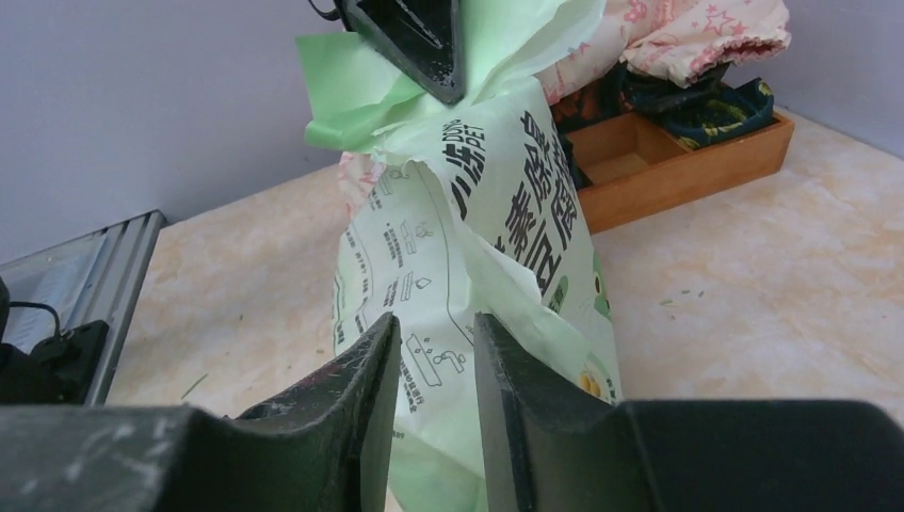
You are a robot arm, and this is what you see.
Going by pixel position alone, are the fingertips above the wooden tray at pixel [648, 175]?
No
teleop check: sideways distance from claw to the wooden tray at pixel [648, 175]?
Right: 16.5 centimetres
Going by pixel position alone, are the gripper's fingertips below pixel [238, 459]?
No
